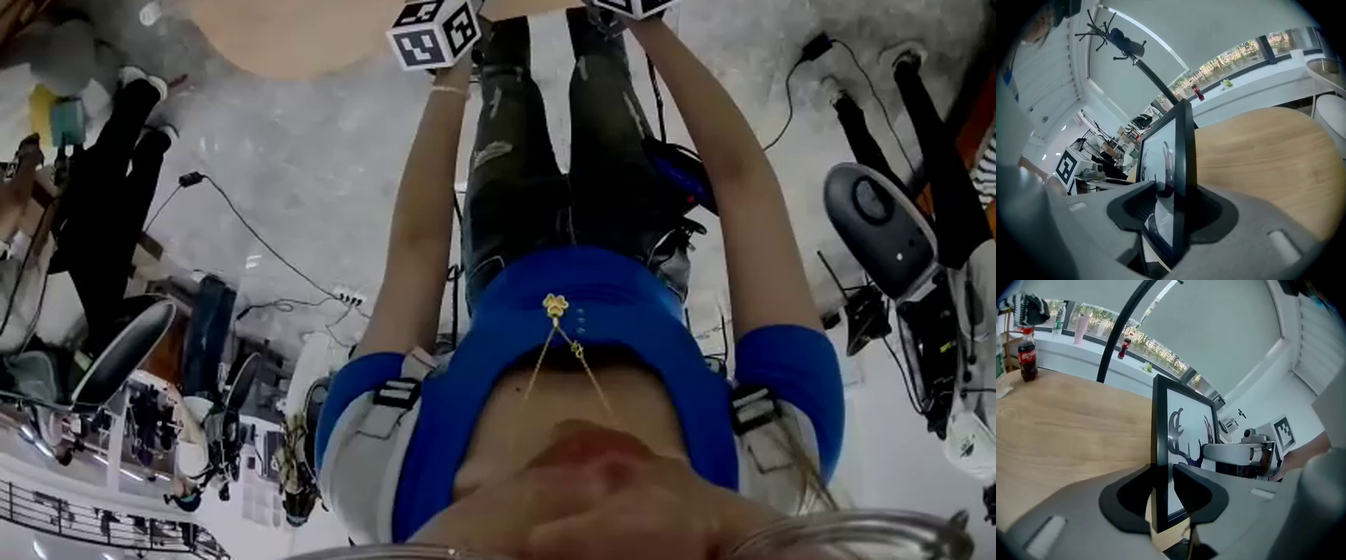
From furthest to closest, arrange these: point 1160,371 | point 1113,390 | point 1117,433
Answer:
point 1160,371 → point 1113,390 → point 1117,433

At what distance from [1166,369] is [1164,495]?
4.167 feet

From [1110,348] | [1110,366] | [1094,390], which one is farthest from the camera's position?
[1110,366]

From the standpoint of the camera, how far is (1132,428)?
0.246 m

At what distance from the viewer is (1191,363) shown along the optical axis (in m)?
0.997

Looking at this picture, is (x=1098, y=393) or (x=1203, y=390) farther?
(x=1203, y=390)

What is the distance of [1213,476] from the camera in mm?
62

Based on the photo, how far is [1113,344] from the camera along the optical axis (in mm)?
314

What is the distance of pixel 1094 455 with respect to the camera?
14.1 cm

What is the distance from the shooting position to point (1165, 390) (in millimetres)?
119

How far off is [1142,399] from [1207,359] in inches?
42.64

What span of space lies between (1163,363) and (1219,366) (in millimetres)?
780

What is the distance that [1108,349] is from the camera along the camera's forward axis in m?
0.318

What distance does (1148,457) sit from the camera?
221 mm

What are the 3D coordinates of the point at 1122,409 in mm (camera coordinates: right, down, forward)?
(-155, -35, 265)

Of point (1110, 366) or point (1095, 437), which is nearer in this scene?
point (1095, 437)

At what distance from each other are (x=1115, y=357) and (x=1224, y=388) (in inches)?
66.00

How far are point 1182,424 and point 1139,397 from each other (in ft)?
0.962

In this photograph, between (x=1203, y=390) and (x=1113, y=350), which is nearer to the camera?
(x=1113, y=350)

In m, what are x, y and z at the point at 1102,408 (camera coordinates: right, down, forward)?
(-0.197, -0.036, 0.218)

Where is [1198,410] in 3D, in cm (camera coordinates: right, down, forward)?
(4.5, -1.6, 14.5)

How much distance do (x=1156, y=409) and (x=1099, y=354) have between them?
0.841 meters

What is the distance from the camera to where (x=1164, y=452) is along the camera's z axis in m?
0.103
